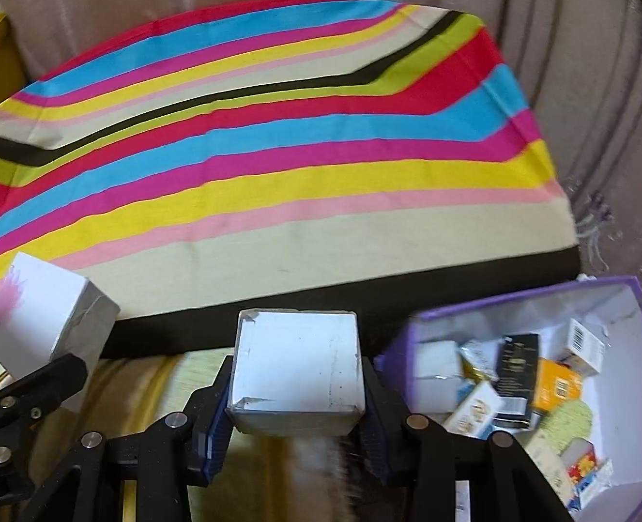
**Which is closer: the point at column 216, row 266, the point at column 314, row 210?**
The point at column 216, row 266.

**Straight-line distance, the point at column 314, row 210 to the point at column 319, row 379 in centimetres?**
16.2 centimetres.

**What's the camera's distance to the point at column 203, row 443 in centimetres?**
6.3 centimetres.

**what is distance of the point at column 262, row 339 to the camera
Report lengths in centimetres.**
9.8 centimetres.

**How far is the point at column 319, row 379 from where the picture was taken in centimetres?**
9.0 centimetres.

